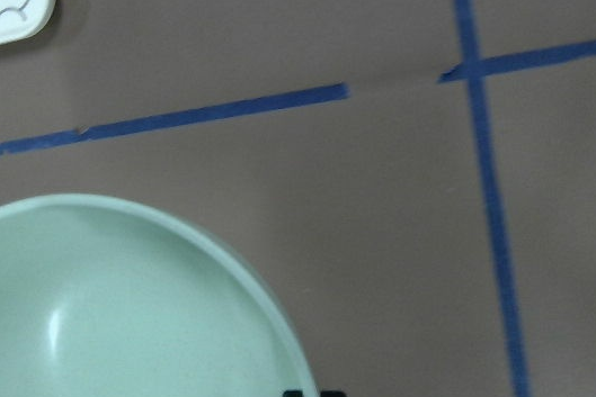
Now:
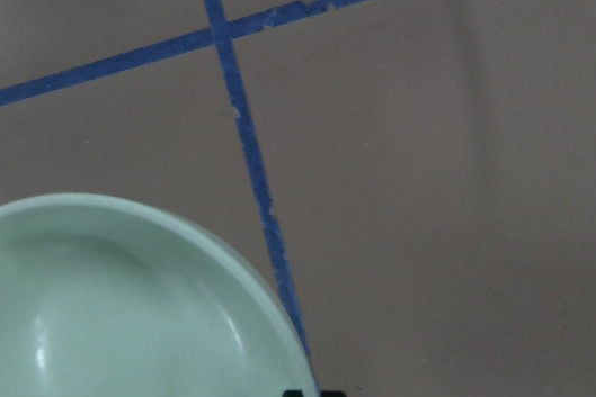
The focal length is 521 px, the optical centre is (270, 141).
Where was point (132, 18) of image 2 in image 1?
out of view
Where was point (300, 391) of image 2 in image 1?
out of view
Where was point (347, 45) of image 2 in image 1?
[15, 179]
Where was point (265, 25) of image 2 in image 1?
out of view
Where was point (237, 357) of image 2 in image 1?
out of view
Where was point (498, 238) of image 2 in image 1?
hidden
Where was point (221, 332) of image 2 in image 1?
out of view
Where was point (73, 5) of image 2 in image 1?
out of view
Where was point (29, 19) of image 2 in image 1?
out of view
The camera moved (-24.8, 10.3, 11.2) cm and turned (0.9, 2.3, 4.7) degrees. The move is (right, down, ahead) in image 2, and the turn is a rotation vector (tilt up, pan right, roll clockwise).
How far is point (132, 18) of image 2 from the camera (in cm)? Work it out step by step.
Same point in image 1: out of view, so can't triangulate
Depth by eye: about 30.0 cm
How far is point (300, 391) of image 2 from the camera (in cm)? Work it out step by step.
Same point in image 1: out of view, so can't triangulate
Depth by eye: about 15.6 cm
